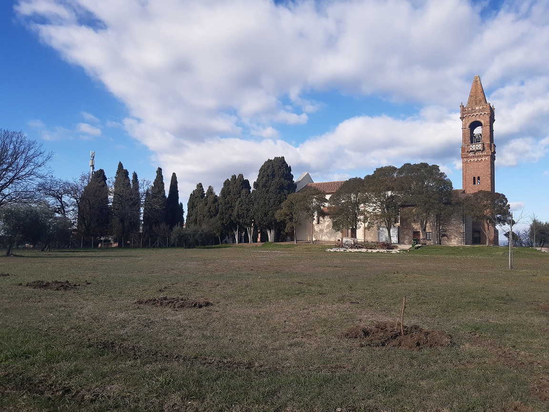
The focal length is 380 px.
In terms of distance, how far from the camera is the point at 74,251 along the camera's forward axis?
140 ft

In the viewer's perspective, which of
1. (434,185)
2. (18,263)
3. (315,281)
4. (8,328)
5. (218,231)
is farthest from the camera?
(218,231)

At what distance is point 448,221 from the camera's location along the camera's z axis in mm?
54094

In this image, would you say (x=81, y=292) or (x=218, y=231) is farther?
(x=218, y=231)

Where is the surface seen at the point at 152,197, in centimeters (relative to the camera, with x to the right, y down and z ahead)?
(-2061, -141, 6334)

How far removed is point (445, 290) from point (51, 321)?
1171cm

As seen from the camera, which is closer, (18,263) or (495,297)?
(495,297)

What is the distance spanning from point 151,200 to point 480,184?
170ft

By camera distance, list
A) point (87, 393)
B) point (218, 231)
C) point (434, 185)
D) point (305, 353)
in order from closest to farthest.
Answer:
point (87, 393) → point (305, 353) → point (434, 185) → point (218, 231)

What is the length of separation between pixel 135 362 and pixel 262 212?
53.9 metres

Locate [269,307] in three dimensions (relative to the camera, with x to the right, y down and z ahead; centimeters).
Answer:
(-14, 263, 977)

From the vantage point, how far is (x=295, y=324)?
26.0ft

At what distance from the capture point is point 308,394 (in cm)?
434

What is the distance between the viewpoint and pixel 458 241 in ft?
175

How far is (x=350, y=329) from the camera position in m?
7.22

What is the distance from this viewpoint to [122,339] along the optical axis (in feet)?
21.7

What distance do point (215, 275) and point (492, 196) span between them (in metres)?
42.6

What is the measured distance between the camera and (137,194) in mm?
60531

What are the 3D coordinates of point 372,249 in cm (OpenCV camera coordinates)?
(1097, 486, 4188)

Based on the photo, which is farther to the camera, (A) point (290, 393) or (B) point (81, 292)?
(B) point (81, 292)

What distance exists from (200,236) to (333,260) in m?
32.4

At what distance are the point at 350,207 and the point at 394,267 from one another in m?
27.8

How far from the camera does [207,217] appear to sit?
2466 inches
